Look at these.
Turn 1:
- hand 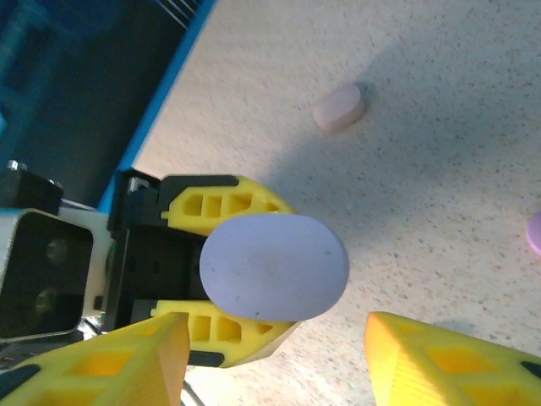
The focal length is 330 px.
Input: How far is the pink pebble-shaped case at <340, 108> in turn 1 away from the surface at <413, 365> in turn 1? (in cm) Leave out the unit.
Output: 34.3
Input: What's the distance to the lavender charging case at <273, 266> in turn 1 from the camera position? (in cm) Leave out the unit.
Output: 12.4
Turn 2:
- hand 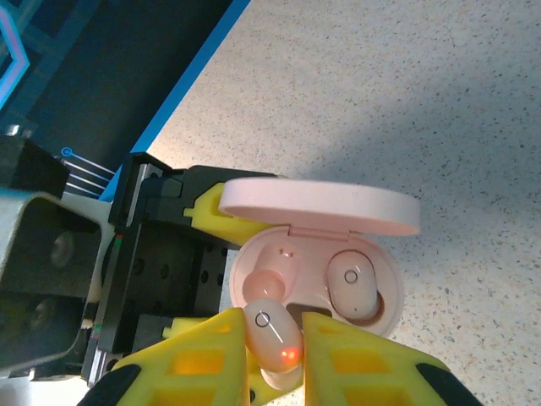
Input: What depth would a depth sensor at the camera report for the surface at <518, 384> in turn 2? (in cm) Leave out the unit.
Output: 23.9
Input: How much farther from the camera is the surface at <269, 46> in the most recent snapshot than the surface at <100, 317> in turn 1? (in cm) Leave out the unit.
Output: 36.0
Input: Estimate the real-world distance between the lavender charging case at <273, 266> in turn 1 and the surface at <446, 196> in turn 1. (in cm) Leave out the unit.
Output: 24.6
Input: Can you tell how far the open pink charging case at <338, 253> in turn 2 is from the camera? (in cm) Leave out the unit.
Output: 11.1
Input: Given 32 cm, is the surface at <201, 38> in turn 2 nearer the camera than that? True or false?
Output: false
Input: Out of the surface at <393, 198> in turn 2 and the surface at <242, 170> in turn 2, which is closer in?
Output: surface at <393, 198> in turn 2
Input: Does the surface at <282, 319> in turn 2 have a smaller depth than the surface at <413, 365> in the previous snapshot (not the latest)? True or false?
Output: false
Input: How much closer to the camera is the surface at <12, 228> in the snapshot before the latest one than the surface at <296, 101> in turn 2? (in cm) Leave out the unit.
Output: 34.8
